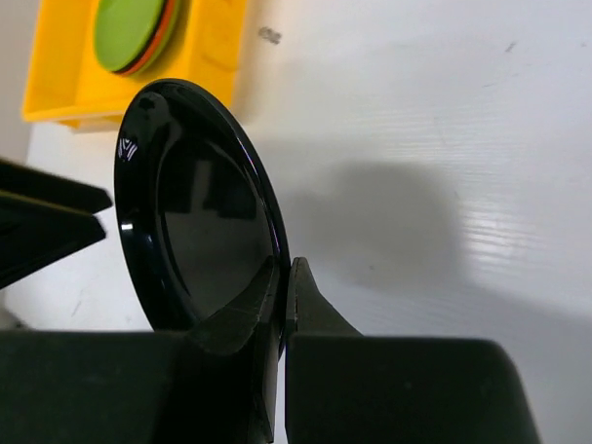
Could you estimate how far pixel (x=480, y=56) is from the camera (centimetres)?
approximately 23.3cm

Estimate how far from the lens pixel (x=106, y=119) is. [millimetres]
approximately 506mm

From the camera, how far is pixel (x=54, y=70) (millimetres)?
approximately 544mm

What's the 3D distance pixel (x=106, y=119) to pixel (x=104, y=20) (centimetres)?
approximately 11.9cm

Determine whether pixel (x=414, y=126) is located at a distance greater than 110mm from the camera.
yes

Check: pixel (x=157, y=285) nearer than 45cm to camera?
yes

